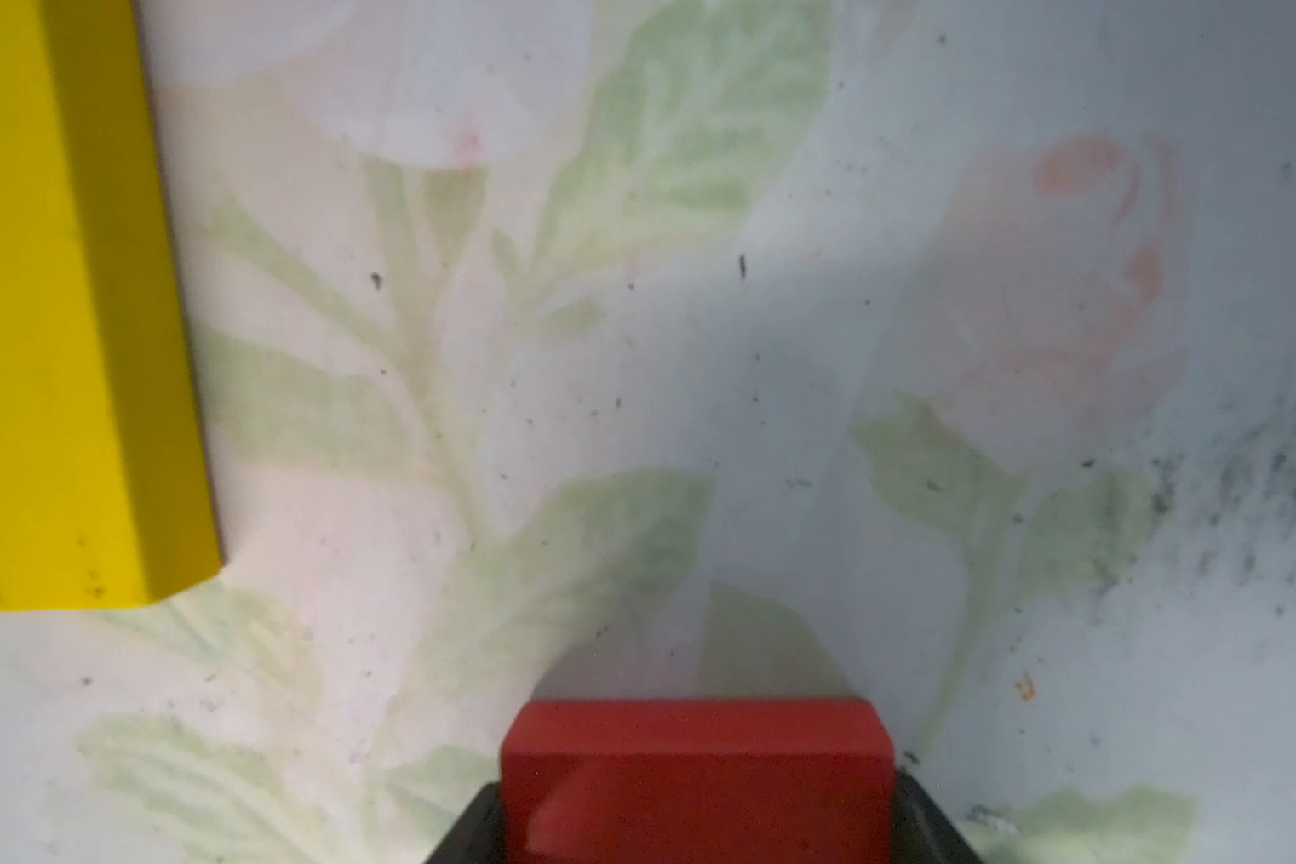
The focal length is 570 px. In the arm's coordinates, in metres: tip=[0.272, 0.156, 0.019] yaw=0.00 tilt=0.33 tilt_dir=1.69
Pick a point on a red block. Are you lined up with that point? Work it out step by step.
Red block: pixel (696, 838)
Going straight down, the gripper lands at: (679, 796)
Error right in the picture ≈ 0.003 m
Error up in the picture ≈ 0.002 m
Picture right, in the arm's axes = (cos(yaw), sin(yaw)) = (cos(0.00), sin(0.00)) = (1.000, 0.000)
Picture up, in the arm's axes = (-sin(yaw), cos(yaw)) = (0.000, 1.000)
Move = error right × picture right + error up × picture up = 0.003 × (1.000, 0.000) + 0.002 × (0.000, 1.000) = (0.003, 0.002) m
Target = tip + move = (0.272, 0.156) + (0.003, 0.002) = (0.275, 0.158) m
Distance to move = √(0.003² + 0.002²) = 0.004 m
Lined up (within 0.02 m)? 0.004 < 0.02, so yes
